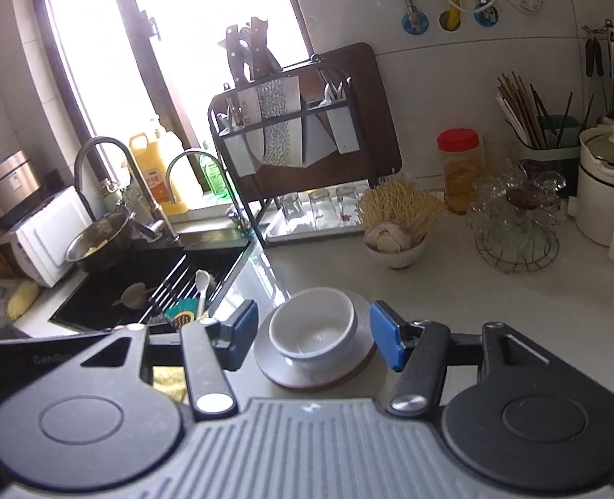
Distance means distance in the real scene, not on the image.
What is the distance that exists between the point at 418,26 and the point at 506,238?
457mm

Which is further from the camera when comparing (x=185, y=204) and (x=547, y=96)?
(x=185, y=204)

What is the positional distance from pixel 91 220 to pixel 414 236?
48.18 inches

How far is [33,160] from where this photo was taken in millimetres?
1064

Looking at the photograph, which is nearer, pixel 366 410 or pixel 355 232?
pixel 366 410

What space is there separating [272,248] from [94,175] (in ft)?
3.361

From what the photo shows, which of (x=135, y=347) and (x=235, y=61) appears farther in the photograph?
(x=235, y=61)

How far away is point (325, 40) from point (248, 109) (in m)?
0.242

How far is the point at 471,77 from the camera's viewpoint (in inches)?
22.39

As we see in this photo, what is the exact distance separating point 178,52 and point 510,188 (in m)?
0.961

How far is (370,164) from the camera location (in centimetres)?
62.4

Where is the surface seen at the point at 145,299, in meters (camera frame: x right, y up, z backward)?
(-0.590, -0.192, -1.098)

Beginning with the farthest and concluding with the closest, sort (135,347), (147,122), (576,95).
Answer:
1. (147,122)
2. (576,95)
3. (135,347)

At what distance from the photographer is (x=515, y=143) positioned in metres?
0.566

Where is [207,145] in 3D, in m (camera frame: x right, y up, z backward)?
(-0.288, 0.298, -0.886)

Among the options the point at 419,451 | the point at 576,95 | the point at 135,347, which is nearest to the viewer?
the point at 419,451

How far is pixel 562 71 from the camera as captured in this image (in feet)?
1.559

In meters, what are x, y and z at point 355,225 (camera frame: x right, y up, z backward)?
(0.106, 0.053, -0.719)

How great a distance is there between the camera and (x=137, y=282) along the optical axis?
114.1 centimetres

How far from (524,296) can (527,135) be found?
32.2 centimetres

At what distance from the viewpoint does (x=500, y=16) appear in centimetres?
46.2

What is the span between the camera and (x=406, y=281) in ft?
1.853

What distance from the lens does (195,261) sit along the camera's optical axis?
0.928 m
